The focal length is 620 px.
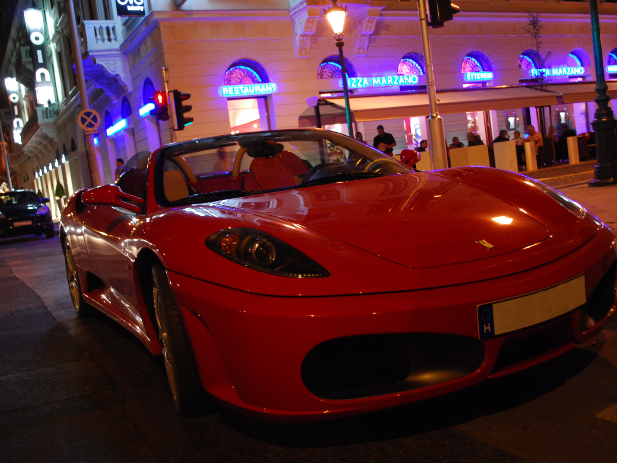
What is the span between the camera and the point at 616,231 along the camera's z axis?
5.45 metres

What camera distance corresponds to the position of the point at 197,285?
2.18 metres

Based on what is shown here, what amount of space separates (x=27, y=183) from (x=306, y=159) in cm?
6481

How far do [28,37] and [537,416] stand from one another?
4437 centimetres

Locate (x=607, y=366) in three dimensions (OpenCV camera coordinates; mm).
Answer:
(1268, 574, 2635)

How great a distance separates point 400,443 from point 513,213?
1.00m

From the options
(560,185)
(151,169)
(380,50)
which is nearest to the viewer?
(151,169)

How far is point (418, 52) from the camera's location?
22.3 m

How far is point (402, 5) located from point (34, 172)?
41852 millimetres

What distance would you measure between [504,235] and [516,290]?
1.04ft

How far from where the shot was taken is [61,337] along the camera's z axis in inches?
171

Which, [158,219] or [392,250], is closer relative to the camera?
[392,250]

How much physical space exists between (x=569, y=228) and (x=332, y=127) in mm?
18902

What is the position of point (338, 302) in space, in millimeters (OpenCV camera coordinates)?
(94, 221, 1917)

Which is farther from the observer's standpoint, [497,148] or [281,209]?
[497,148]

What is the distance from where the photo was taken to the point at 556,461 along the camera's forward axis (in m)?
1.88

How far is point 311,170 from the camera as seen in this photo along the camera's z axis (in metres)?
3.50

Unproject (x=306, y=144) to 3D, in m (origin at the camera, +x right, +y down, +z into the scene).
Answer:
(-0.01, -0.54, 3.82)

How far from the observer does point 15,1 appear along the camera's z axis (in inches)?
1776

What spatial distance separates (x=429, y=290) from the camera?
195 centimetres

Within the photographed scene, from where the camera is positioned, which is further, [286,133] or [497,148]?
[497,148]

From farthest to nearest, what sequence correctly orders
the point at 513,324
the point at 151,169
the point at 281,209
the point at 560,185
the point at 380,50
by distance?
the point at 380,50
the point at 560,185
the point at 151,169
the point at 281,209
the point at 513,324

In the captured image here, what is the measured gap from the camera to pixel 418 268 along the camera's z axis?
6.63 feet
